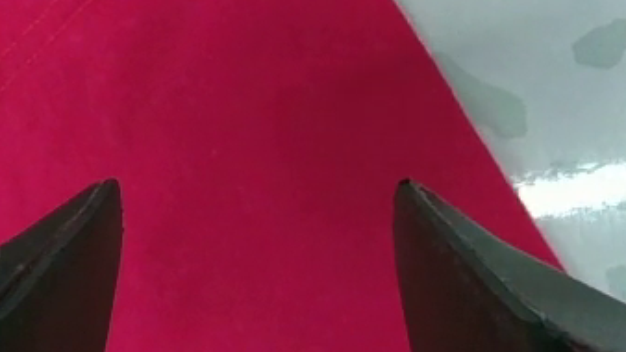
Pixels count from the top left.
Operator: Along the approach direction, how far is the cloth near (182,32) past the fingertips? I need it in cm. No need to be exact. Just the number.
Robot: 6
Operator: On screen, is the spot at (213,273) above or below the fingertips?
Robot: below
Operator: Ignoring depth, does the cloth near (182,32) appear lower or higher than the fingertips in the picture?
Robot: higher
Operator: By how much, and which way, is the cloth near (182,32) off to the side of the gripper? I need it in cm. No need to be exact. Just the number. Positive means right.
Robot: -2
